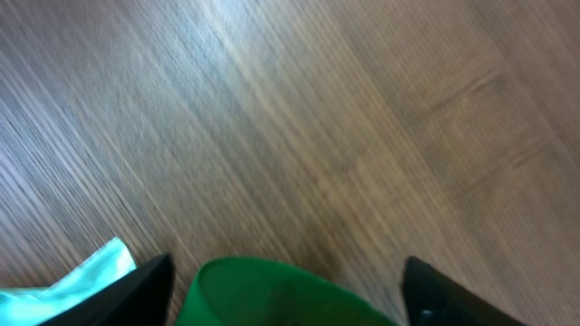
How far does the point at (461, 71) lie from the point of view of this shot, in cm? Approximately 12.4 centimeters.
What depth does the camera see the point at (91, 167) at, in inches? Approximately 4.4 inches.
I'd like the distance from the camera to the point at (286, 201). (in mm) Approximately 117 millimeters.
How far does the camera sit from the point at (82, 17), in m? I'd estimate 0.112 meters.
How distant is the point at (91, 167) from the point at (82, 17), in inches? It comes to 2.3 inches.
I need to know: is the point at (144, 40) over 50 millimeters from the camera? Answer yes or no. yes
